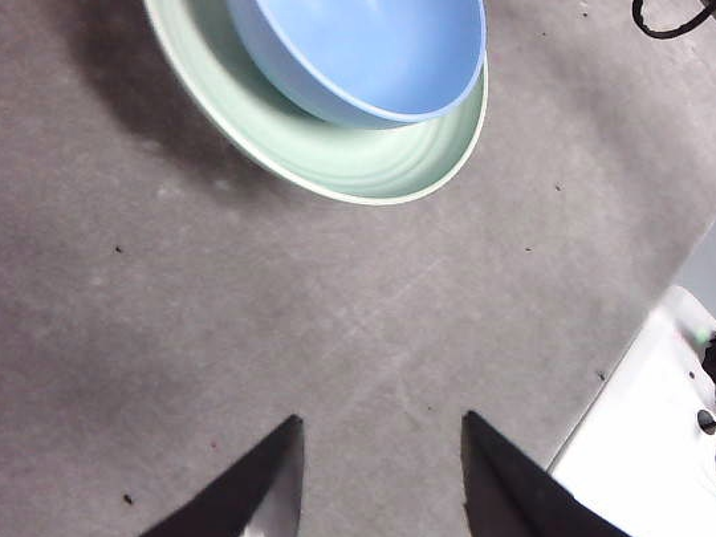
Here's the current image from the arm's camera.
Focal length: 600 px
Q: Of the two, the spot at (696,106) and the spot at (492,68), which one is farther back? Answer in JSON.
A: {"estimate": "spot at (696,106)"}
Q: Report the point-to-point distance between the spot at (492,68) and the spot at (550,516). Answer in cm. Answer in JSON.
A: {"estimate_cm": 50.5}
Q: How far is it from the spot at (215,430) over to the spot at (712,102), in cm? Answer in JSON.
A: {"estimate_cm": 68.6}
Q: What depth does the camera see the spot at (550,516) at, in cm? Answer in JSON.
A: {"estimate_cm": 7.9}
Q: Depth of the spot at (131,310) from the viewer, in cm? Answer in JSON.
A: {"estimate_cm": 30.2}
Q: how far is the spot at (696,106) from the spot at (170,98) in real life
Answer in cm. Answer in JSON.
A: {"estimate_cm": 58.8}
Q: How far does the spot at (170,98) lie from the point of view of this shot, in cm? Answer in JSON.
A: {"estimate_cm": 36.7}
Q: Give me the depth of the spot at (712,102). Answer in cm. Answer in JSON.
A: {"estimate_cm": 69.7}
